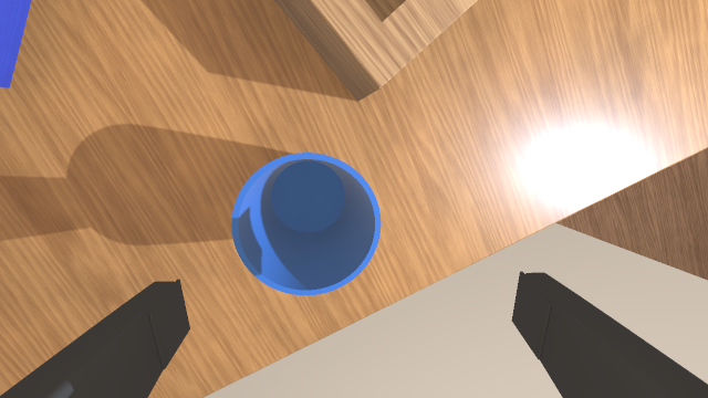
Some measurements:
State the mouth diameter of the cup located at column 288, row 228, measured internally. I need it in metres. 0.054
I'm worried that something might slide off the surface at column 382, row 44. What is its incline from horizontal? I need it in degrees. 0
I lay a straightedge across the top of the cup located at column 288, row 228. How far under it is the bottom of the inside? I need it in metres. 0.062
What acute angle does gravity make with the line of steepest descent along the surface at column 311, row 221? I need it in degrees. 90
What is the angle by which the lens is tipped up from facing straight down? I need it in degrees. 13
